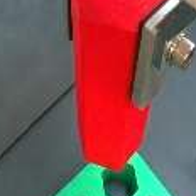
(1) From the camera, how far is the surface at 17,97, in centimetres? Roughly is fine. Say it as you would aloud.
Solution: forty-five centimetres
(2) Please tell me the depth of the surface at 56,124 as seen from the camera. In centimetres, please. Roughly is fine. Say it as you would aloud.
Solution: forty-seven centimetres
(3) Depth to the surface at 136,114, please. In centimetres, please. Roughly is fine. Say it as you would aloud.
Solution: fifteen centimetres
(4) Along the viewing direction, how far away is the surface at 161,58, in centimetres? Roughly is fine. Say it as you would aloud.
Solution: eleven centimetres
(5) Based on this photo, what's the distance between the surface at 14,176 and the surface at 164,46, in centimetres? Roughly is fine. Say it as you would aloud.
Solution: thirty-seven centimetres
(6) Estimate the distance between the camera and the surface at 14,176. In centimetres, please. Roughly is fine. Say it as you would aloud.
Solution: forty-two centimetres
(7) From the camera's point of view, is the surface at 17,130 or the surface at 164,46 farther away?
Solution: the surface at 17,130
